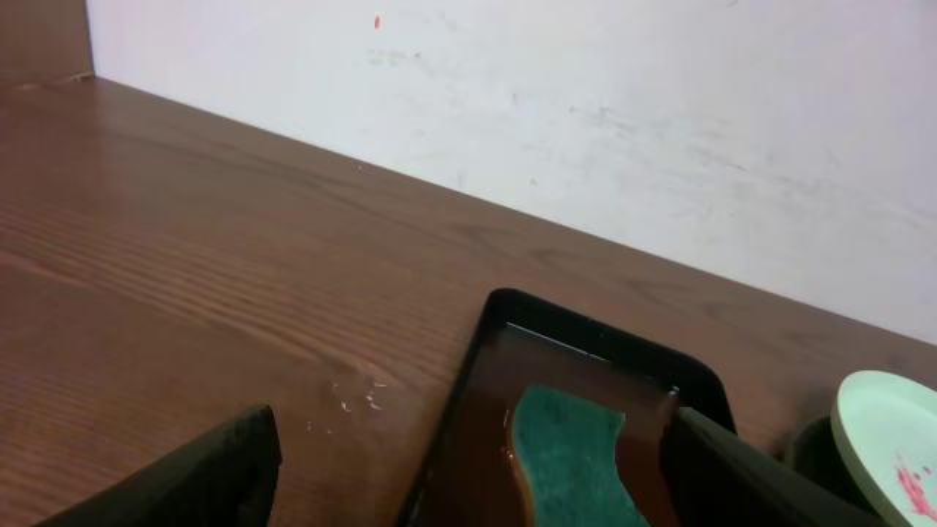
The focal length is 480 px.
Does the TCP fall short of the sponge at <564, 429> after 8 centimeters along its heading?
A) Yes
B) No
A
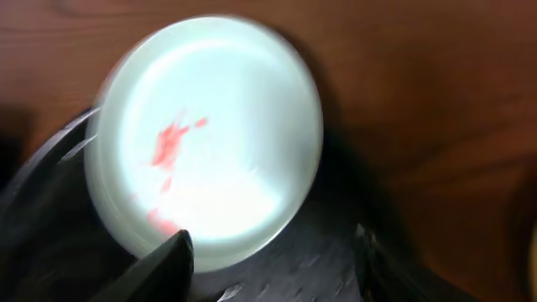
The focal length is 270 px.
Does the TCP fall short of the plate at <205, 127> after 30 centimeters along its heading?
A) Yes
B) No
B
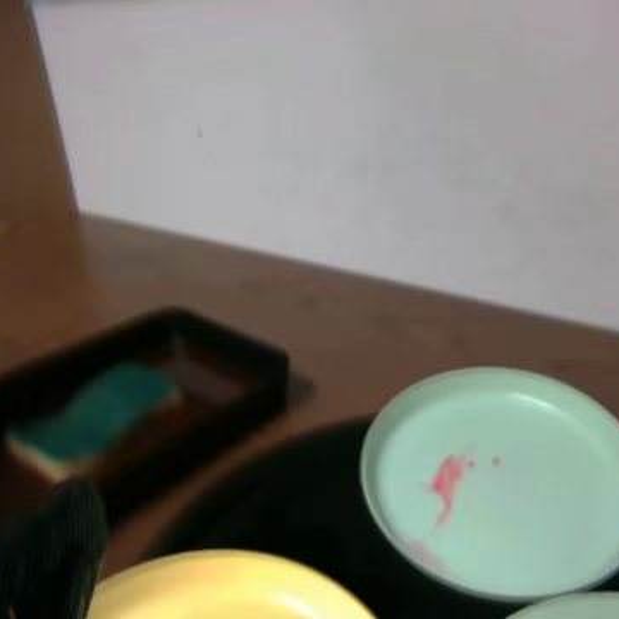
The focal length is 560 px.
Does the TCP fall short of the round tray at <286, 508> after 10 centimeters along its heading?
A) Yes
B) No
A
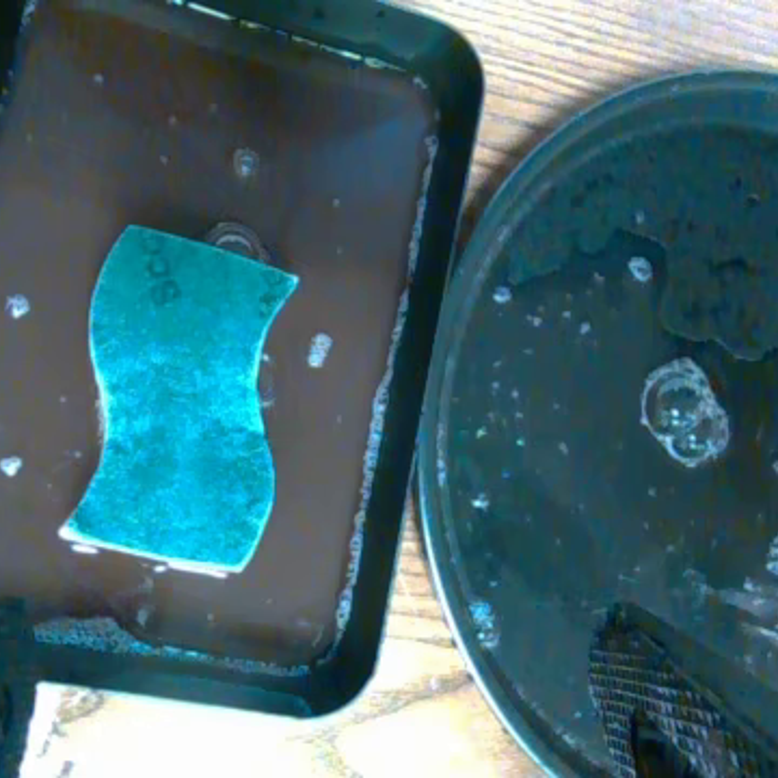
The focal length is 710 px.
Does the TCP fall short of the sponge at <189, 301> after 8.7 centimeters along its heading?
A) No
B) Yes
B
